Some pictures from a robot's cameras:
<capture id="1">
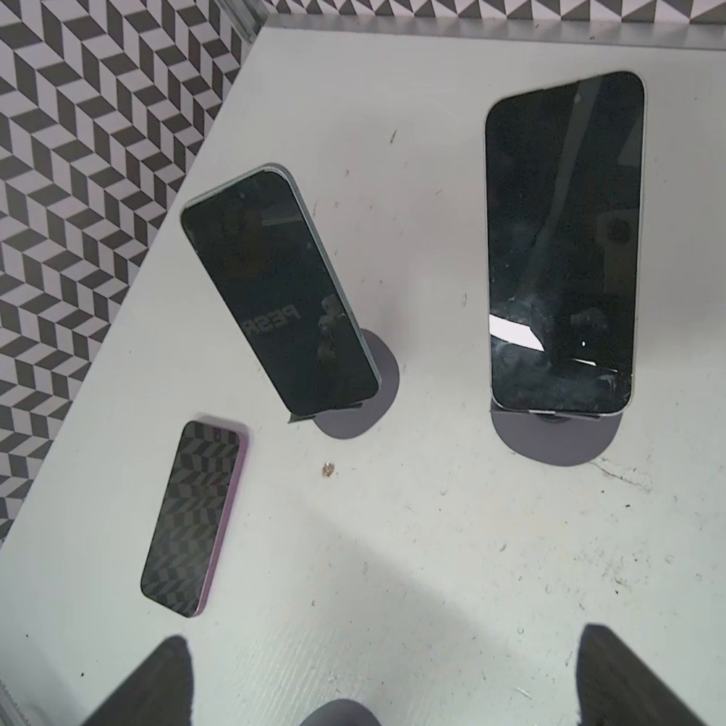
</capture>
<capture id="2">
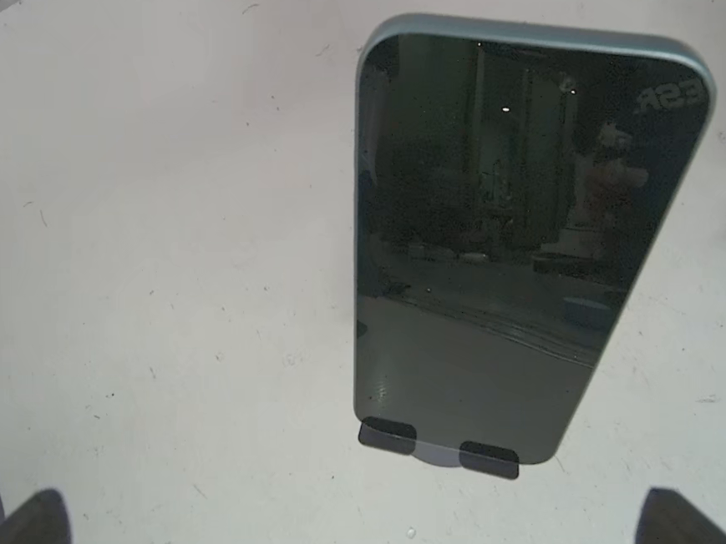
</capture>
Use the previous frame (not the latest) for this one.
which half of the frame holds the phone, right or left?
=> left
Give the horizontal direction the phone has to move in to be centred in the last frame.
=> left
